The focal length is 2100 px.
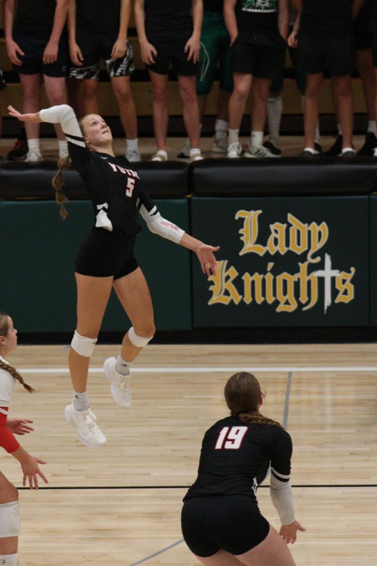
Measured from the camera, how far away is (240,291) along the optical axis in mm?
18750

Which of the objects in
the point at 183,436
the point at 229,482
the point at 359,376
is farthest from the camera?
the point at 359,376

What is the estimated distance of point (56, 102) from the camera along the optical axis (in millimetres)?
19429

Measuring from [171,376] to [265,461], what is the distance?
9.06 m

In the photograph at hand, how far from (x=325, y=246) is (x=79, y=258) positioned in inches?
255

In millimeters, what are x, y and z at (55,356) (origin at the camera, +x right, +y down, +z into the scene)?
(-1161, 640, 18270)

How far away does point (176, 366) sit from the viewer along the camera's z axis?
57.6ft

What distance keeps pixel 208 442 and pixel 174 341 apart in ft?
37.1

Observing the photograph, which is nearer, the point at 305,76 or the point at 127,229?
the point at 127,229

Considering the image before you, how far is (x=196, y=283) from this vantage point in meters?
18.8

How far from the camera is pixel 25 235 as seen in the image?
739 inches

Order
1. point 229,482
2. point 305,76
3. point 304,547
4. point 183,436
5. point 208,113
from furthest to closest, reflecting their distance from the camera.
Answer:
point 208,113, point 305,76, point 183,436, point 304,547, point 229,482

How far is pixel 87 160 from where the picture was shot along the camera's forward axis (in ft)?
39.6

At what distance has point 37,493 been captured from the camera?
12172mm

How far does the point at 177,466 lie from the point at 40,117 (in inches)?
99.6

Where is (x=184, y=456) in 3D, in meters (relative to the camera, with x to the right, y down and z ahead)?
(-0.03, 1.09, 13.20)

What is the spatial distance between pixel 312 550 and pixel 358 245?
8366 millimetres

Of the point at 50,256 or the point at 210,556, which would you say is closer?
the point at 210,556

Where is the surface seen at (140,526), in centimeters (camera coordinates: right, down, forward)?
(-26, 129, 1112)

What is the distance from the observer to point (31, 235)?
18780 millimetres

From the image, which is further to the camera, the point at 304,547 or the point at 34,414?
the point at 34,414

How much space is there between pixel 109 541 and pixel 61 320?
325 inches

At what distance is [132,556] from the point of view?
10.4m
